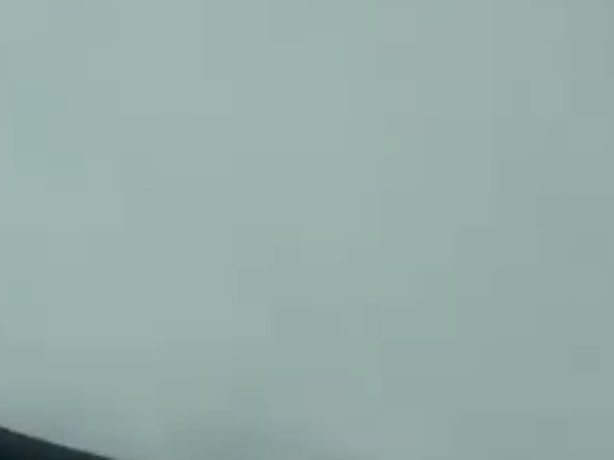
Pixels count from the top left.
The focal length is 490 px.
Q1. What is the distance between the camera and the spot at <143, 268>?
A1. Roughly 18.2 centimeters.

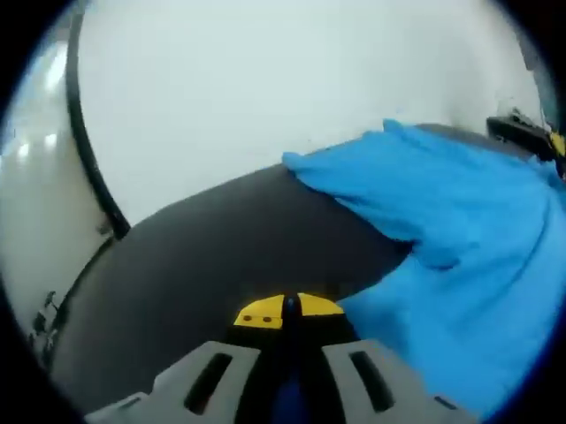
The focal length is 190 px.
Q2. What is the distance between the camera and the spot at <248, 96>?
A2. Roughly 42.1 centimeters.

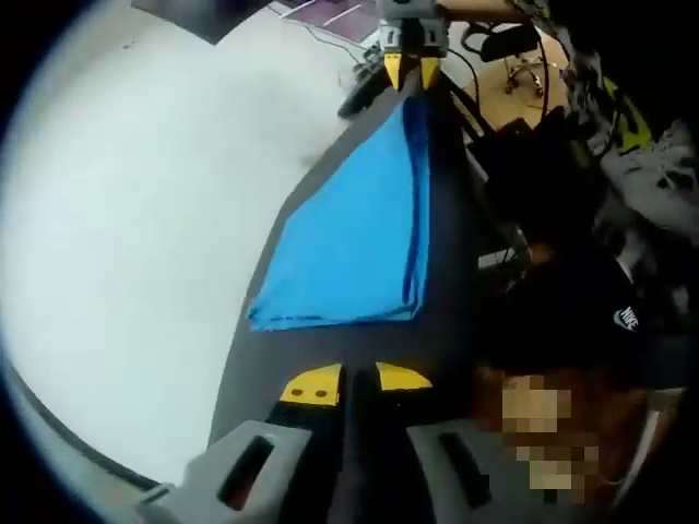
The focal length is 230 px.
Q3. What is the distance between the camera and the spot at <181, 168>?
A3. Roughly 60.7 centimeters.

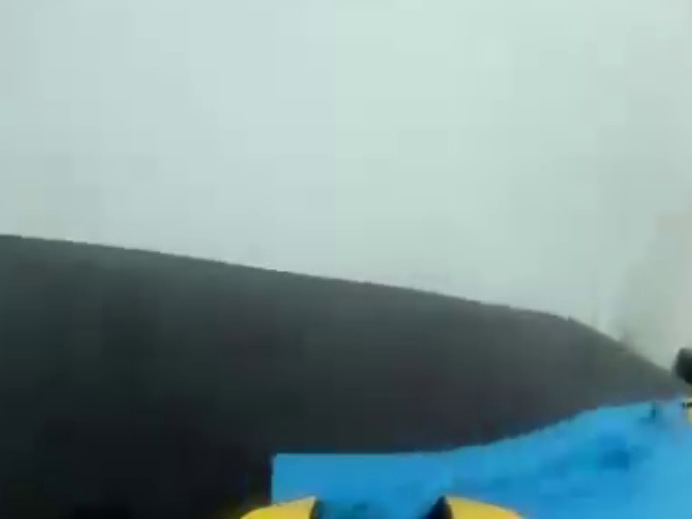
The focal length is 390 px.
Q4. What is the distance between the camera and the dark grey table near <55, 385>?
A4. Roughly 12.4 centimeters.

